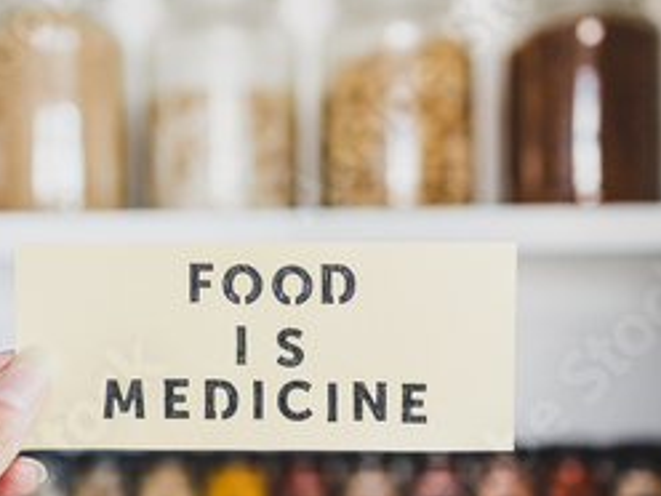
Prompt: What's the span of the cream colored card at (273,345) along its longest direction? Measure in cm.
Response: 17.4 cm

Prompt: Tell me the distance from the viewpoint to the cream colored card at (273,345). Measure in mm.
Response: 595 mm

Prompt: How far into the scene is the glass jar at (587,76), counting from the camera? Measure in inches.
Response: 40.8 in

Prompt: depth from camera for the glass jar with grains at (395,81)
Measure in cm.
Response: 104.8 cm

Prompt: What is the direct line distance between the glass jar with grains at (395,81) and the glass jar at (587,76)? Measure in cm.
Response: 11.7 cm

